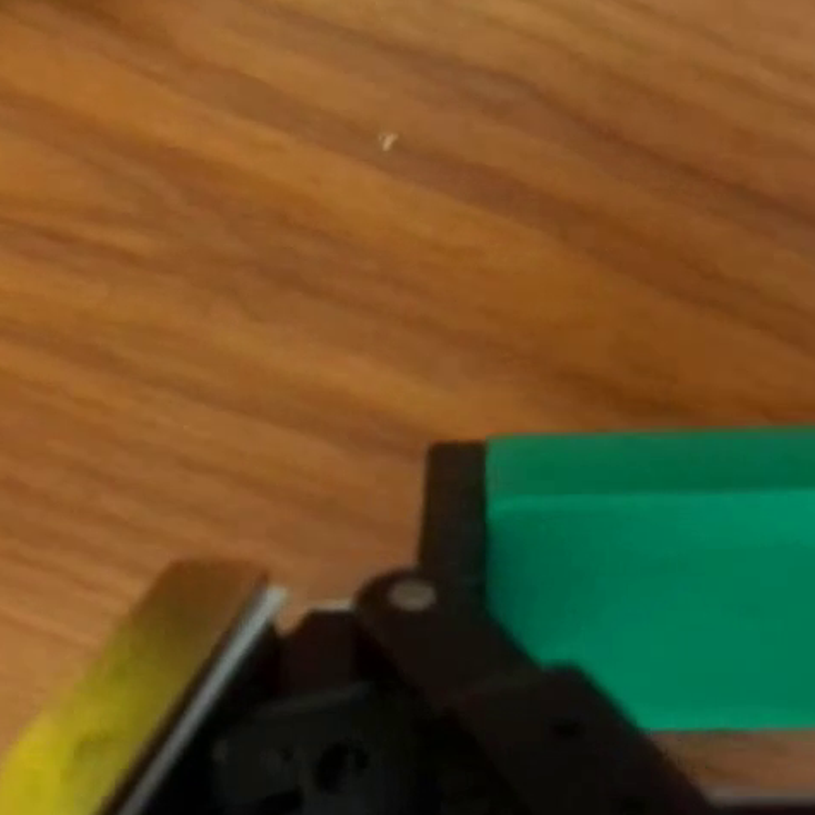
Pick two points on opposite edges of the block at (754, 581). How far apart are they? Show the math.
Actual span ~ 3.7 cm
Edge pixels: (750, 429), (758, 730)
Span in pixels = sqrt((758 - 750)**2 + (730 - 429)**2) = 301 px
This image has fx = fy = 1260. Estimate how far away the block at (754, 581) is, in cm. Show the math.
Depth = focal length * actual span / span in pixels = 1260 * 3.7 / 301 = 15.5 cm
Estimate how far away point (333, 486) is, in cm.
19.8
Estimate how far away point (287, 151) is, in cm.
18.7
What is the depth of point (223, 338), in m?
0.194
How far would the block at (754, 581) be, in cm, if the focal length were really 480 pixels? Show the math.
Depth = focal length * actual span / span in pixels = 480 * 3.7 / 301 = 5.9 cm
